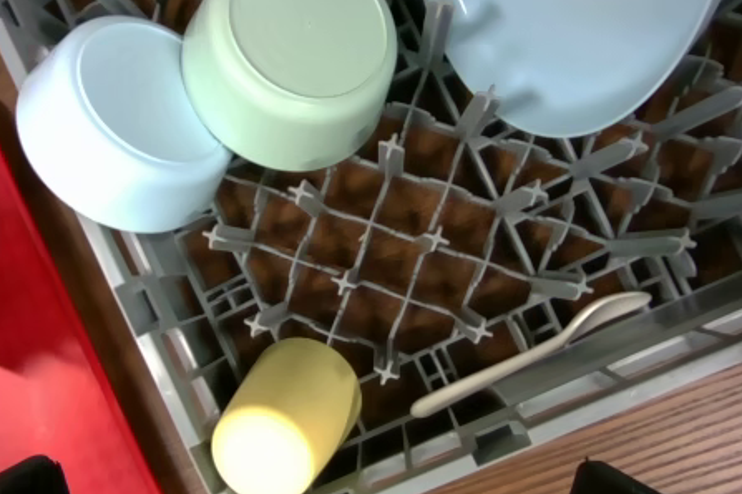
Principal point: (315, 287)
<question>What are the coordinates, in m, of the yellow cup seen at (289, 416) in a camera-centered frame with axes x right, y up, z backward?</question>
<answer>-0.013, -0.064, -0.270</answer>
